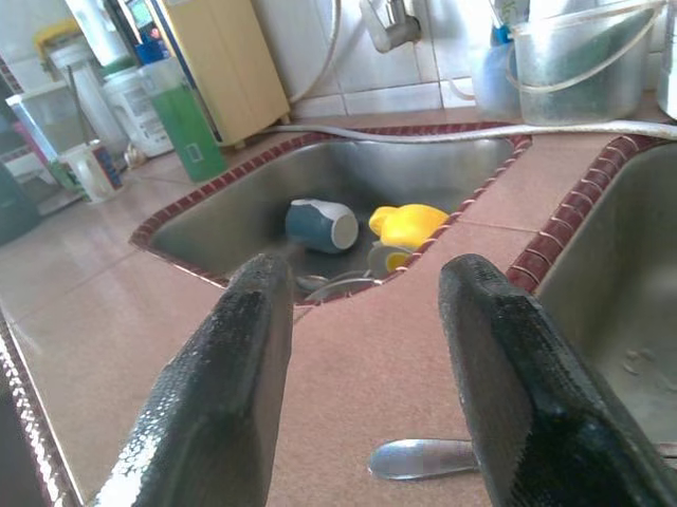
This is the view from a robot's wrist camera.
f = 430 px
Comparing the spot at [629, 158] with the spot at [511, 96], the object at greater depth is the spot at [511, 96].
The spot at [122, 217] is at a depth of 61.8 cm.
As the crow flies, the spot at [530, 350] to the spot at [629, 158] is 36.1 cm.
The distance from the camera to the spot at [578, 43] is 34.6 cm.
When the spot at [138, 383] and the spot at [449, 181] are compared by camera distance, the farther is the spot at [449, 181].
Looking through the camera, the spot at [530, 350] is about 6.3 cm away.
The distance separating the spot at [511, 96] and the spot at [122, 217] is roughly 53.9 cm.
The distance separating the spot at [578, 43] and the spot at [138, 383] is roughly 41.9 cm.
